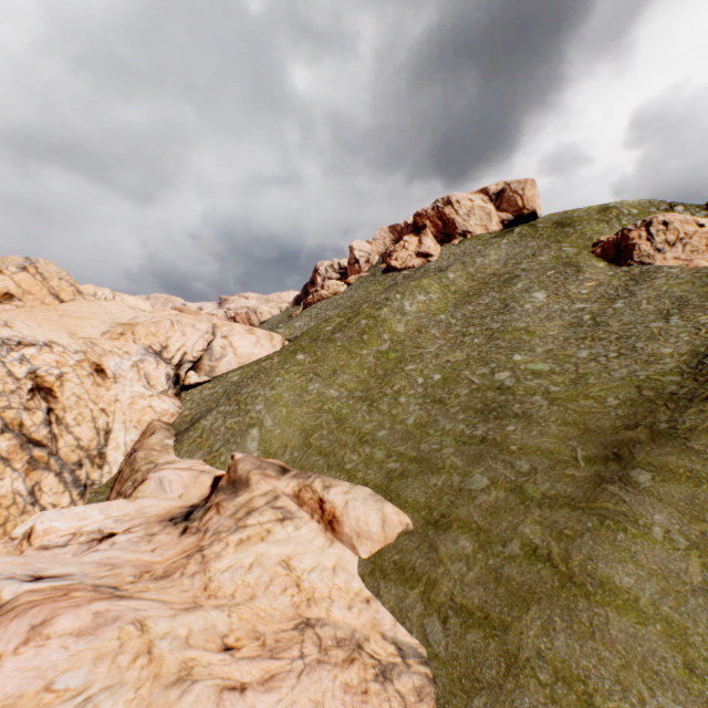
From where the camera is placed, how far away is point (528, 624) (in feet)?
34.5

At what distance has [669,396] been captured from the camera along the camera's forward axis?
19.0 metres

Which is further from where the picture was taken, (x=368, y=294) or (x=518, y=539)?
(x=368, y=294)

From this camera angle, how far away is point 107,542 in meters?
15.3

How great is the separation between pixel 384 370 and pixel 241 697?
29390 mm

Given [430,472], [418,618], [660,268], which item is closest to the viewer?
[418,618]

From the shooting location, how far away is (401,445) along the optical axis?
23922 mm

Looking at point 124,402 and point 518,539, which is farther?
point 124,402

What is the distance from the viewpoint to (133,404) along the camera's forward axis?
31188mm

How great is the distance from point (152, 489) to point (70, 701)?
622 inches

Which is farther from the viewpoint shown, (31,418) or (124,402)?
(124,402)

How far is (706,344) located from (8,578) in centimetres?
3617

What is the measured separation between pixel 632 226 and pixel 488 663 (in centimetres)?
5694

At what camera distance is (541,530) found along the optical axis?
1367cm

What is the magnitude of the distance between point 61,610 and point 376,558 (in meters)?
10.7

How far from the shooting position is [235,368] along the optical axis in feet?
136

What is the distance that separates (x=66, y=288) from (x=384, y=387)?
1751 inches

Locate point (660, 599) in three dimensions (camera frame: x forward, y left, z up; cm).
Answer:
(1041, -903, -721)

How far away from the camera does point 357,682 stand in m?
9.24

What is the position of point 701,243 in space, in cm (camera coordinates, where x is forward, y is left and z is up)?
(3962, -3894, 1232)

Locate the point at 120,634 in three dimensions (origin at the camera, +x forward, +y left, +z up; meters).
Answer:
(8.03, 5.31, -6.36)

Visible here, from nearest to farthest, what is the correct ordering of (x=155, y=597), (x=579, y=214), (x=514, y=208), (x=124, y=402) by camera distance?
(x=155, y=597) → (x=124, y=402) → (x=579, y=214) → (x=514, y=208)

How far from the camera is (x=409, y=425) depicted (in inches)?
1024
